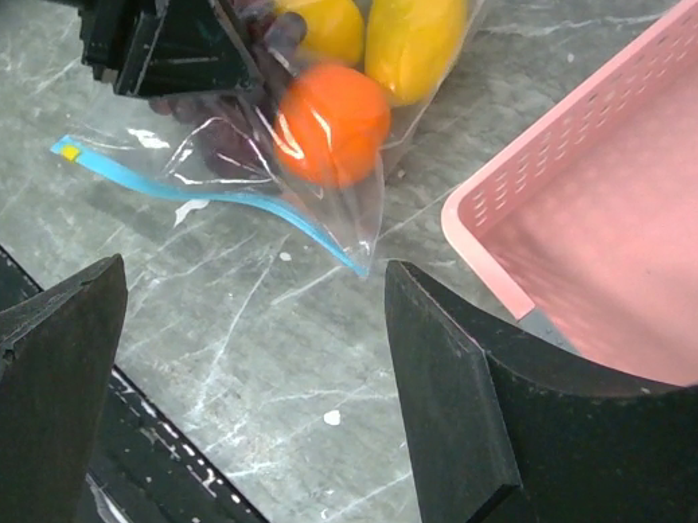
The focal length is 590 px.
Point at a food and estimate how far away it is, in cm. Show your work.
Pixel: (416, 26)
Edge pixels: (372, 1), (466, 25)
Apparent span = sqrt((466 - 372)**2 + (25 - 1)**2) = 97 px
Physical span ~ 6.2 cm
Depth = focal length * physical span / apparent span = 590 * 6.2 / 97 = 37.7 cm
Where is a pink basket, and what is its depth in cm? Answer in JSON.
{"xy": [646, 221], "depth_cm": 33.1}
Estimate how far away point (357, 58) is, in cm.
38.3
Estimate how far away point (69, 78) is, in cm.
50.6
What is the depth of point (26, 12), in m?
0.55
